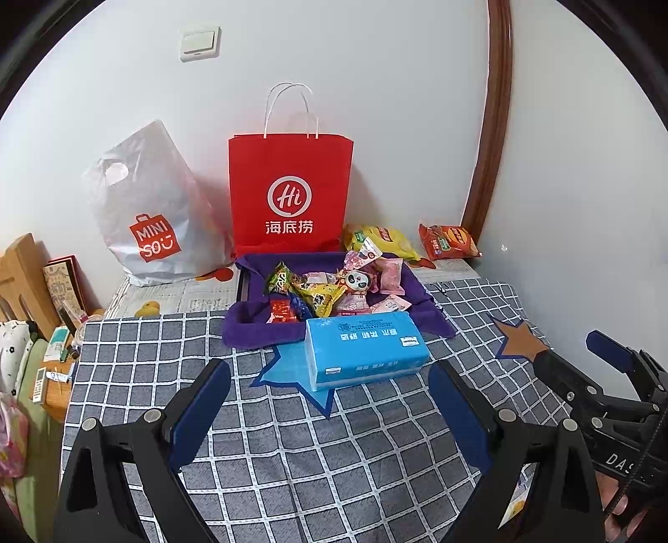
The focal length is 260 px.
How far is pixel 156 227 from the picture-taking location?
38.3cm

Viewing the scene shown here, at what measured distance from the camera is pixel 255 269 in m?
0.491

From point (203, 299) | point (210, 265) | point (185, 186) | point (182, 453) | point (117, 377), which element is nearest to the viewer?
point (182, 453)

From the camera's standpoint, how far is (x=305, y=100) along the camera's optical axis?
1.502 ft

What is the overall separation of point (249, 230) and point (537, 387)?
63.2 centimetres

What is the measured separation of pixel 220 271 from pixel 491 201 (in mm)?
793

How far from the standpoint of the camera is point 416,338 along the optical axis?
0.335m

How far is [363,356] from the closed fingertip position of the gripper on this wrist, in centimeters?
18.7

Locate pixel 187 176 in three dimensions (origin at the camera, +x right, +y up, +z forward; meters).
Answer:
(-0.257, 0.205, 0.381)

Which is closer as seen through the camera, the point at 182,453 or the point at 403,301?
the point at 182,453

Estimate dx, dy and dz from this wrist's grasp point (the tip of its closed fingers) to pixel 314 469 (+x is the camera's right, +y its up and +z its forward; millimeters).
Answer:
(-16, -161, 100)

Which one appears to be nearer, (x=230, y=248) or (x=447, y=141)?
(x=230, y=248)

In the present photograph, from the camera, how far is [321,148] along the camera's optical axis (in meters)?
0.415

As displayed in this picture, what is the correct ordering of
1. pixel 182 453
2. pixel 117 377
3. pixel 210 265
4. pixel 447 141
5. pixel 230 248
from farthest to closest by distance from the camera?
pixel 447 141, pixel 230 248, pixel 210 265, pixel 117 377, pixel 182 453

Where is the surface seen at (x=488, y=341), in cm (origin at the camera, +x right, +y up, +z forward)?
(29.9, -9.7, 41.0)

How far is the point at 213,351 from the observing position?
13.73 inches

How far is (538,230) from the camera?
50.1 centimetres

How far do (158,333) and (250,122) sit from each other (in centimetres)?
46.8

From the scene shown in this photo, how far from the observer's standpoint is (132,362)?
299 mm

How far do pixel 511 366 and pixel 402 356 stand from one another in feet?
0.791

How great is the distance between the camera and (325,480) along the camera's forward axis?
22.2 centimetres

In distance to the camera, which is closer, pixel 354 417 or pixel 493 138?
pixel 354 417

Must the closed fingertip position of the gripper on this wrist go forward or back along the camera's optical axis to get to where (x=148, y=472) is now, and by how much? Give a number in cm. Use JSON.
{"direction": "back", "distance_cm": 8.9}

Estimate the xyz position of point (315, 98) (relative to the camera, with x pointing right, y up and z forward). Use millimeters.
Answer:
(-32, 431, 461)

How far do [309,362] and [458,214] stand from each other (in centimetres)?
69.6

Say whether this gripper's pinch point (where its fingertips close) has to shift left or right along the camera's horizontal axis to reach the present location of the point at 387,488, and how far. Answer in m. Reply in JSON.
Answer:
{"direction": "right", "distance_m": 0.065}

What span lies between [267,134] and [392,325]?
0.469 m
